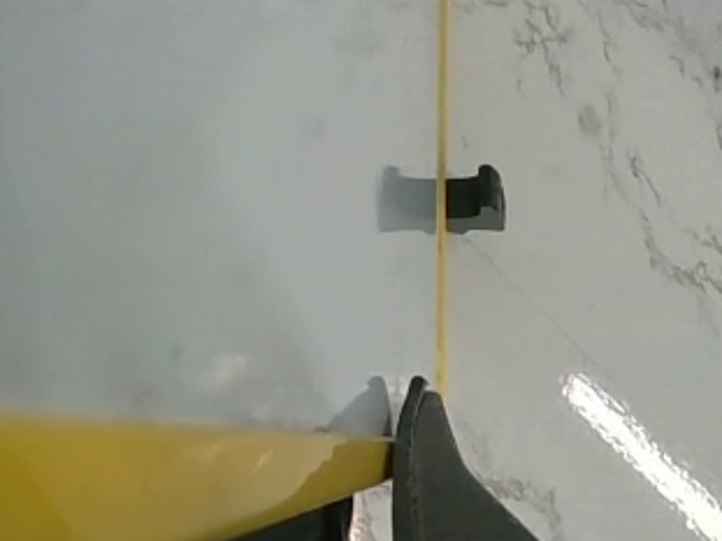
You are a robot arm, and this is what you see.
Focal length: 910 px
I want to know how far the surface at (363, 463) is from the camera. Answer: 11.5cm.
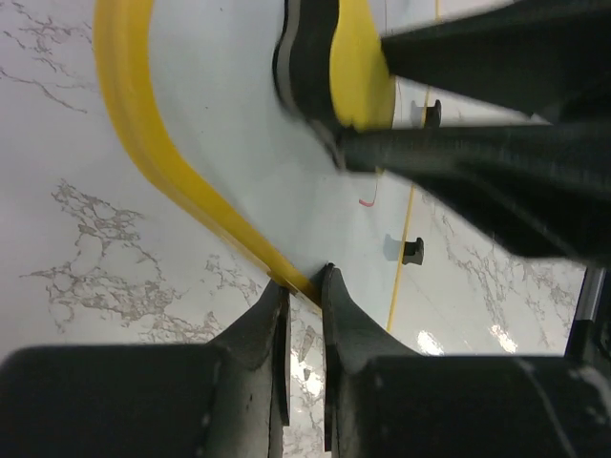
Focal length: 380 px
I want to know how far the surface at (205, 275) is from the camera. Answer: 24.5cm.
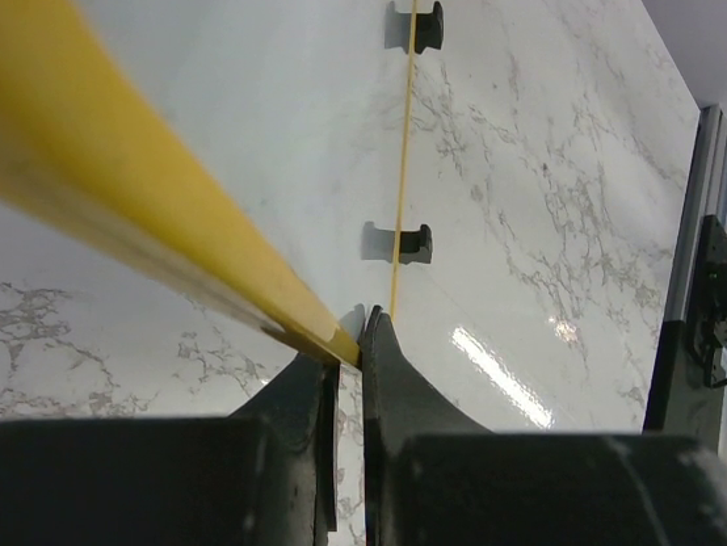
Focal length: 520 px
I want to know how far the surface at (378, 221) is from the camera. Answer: 30.7cm.
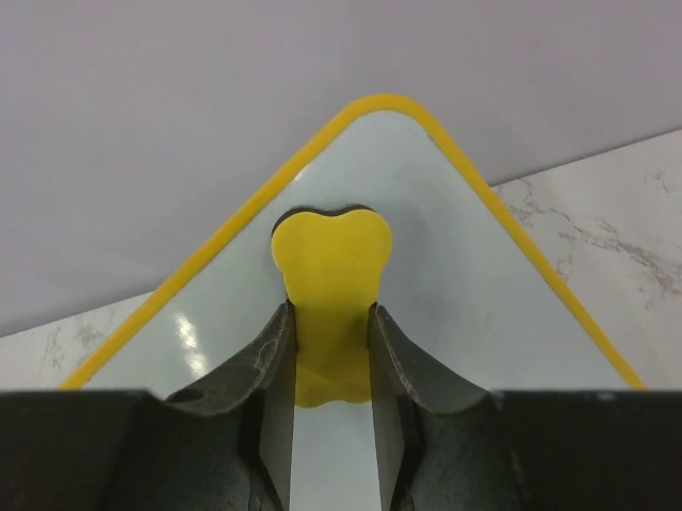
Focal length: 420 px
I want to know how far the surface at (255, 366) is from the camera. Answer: 9.0cm.
